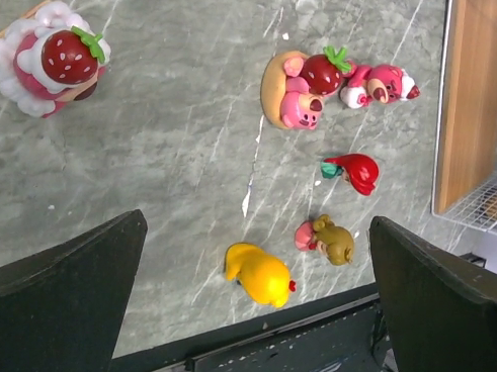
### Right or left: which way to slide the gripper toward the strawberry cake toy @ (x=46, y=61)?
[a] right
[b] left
[b]

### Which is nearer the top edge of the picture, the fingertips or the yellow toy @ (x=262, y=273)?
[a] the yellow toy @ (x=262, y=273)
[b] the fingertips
[b]

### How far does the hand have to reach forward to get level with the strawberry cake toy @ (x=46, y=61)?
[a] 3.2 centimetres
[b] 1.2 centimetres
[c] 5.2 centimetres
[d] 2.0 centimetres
[c]

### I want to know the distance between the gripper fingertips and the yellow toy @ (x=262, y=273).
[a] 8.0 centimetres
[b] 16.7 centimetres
[b]

